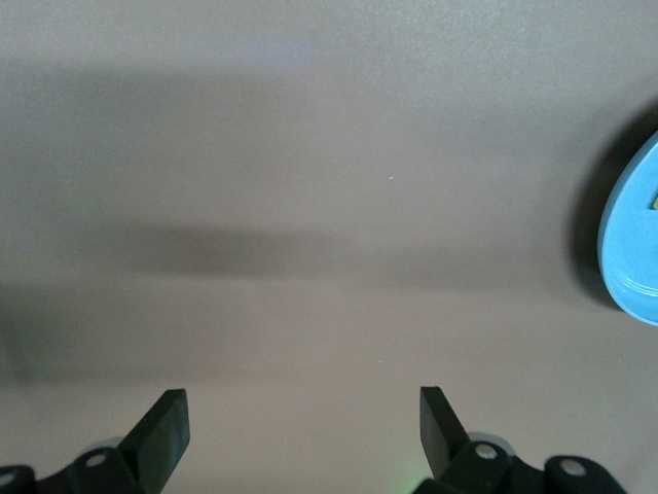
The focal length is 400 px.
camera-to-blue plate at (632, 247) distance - 0.302 m
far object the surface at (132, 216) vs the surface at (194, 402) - the surface at (194, 402)
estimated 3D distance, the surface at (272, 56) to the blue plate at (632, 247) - 0.297 m
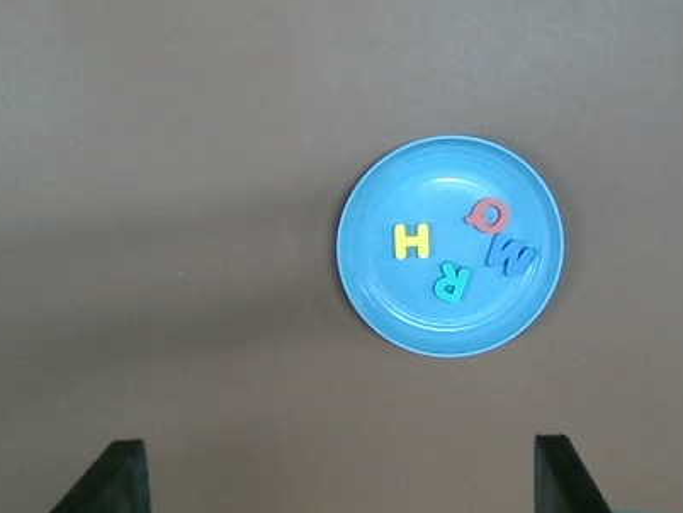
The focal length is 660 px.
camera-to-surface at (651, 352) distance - 0.600 m
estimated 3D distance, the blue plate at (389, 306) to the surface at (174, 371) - 0.212 m
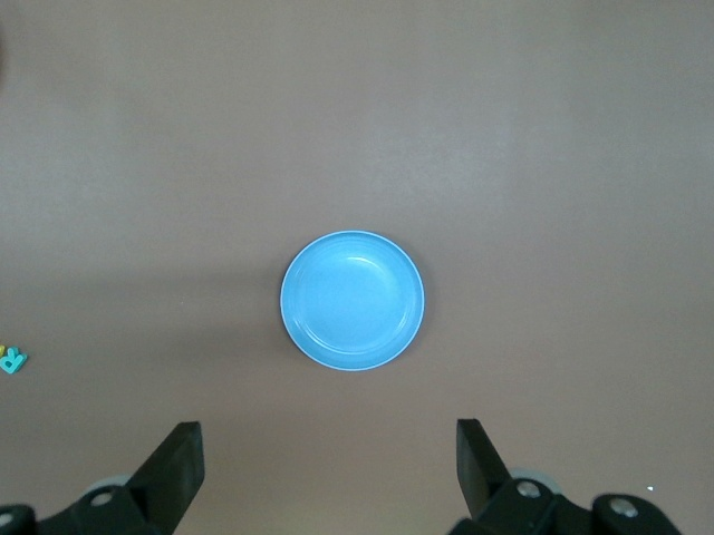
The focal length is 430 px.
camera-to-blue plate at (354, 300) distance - 0.611 m
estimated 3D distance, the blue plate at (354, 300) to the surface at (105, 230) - 0.364 m
